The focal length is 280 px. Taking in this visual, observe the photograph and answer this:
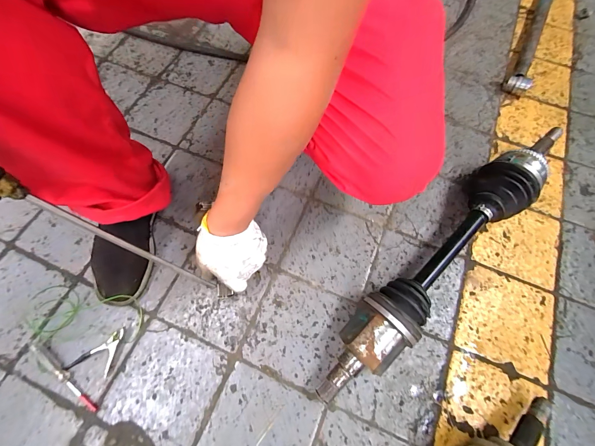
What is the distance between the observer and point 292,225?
1.753 feet

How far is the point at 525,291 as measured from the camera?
484mm

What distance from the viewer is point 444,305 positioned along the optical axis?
473 millimetres

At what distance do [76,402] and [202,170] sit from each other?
42.6 centimetres

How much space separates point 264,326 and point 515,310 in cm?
41.6

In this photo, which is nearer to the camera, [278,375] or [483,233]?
[278,375]

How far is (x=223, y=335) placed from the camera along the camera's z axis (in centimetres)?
45.5

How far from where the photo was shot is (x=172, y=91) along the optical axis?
665 mm

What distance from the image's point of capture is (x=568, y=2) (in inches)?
33.39

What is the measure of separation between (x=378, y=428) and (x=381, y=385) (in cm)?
5.4

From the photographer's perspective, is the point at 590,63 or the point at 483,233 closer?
the point at 483,233

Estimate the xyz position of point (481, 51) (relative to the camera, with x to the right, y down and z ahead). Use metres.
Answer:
(0.483, -0.449, 0.746)

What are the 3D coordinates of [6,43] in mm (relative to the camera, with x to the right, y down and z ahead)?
(-229, -142, 224)

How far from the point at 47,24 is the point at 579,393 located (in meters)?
0.778

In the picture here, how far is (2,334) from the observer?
448mm

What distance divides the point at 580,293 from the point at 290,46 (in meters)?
0.613

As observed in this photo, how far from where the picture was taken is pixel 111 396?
0.419m

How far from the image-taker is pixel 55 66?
0.256m

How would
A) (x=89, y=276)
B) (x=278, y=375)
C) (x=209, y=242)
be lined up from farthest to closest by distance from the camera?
(x=89, y=276)
(x=278, y=375)
(x=209, y=242)

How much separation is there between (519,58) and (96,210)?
38.80 inches

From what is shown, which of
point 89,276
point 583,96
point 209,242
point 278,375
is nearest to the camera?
point 209,242

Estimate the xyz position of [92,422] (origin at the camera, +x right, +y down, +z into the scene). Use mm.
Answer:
(-296, 287, 410)

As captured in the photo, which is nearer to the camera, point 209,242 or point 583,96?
point 209,242
